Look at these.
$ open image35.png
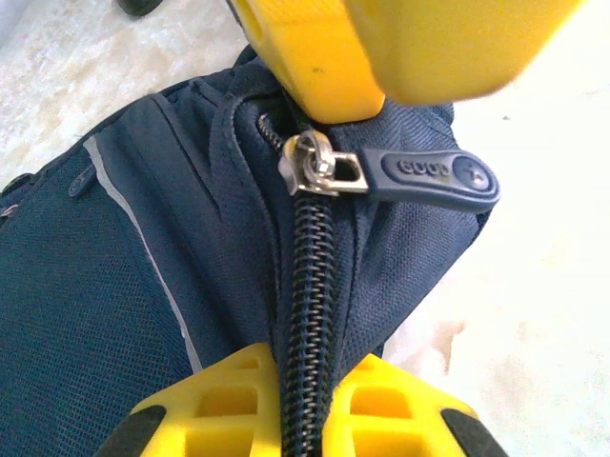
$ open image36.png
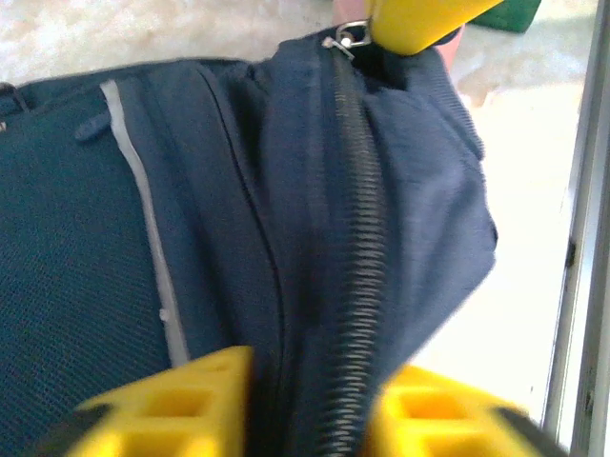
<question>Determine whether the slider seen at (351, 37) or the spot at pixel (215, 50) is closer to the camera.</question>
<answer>slider seen at (351, 37)</answer>
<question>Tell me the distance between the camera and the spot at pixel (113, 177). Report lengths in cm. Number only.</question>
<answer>18.8</answer>
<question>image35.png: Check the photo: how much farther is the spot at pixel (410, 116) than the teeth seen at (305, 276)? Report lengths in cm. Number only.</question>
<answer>3.0</answer>
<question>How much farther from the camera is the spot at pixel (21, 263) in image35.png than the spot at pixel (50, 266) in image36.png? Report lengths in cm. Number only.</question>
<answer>3.3</answer>
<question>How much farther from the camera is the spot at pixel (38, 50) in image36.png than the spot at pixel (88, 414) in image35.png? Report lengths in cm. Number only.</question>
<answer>20.9</answer>
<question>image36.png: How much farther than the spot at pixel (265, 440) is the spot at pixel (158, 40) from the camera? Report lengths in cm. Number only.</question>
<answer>25.6</answer>
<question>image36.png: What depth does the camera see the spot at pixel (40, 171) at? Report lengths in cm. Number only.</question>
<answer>19.8</answer>
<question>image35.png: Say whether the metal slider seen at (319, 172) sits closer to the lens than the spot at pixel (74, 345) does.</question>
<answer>Yes.</answer>
